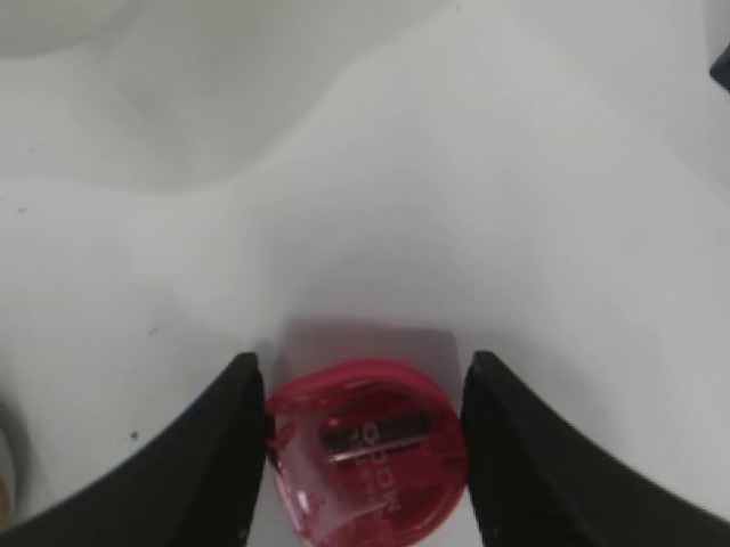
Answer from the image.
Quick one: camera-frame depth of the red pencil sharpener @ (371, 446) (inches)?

Roughly 4.2 inches

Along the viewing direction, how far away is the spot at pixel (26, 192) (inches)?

Roughly 4.9 inches

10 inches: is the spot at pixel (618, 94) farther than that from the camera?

Nope

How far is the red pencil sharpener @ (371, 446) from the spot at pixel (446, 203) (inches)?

Roughly 2.1 inches

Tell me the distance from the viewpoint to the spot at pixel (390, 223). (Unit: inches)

Roughly 5.0 inches

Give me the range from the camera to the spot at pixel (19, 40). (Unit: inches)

Roughly 4.9 inches

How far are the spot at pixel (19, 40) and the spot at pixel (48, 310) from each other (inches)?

Roughly 2.4 inches

